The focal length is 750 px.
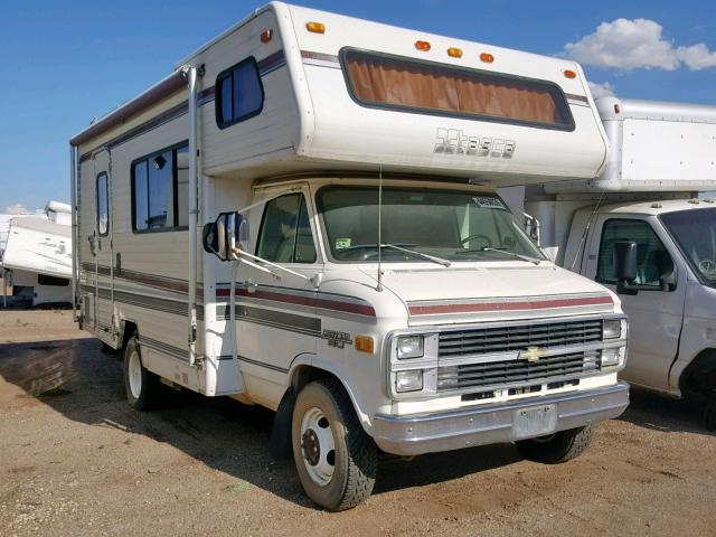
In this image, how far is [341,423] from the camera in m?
4.64

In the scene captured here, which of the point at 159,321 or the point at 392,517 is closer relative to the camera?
the point at 392,517

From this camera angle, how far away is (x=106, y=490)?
5355 millimetres

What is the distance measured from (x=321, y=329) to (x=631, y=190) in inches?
156

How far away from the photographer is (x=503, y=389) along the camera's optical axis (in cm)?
471

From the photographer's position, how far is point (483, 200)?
6.05m

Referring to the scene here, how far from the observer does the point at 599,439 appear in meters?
6.41

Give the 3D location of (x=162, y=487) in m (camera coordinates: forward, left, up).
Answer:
(5.41, 1.41, -1.59)

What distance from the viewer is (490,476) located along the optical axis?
5.51 metres

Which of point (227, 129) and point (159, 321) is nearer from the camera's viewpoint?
point (227, 129)

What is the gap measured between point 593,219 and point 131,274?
4761 mm

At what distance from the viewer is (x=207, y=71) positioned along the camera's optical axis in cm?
604

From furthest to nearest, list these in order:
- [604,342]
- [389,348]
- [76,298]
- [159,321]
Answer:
[76,298]
[159,321]
[604,342]
[389,348]

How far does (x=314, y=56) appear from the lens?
490 centimetres

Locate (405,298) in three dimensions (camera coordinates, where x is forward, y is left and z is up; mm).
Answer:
(4434, -283, -176)

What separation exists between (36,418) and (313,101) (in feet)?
15.7

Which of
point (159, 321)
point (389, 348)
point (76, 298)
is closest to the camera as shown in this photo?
point (389, 348)

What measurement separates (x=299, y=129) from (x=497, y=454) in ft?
10.2

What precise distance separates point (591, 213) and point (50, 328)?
12.1m

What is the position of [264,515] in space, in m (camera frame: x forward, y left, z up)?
(4.84, 0.61, -1.60)

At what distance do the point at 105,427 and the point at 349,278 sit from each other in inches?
144

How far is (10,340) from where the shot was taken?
13.5 m

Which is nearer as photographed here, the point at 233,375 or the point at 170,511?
the point at 170,511
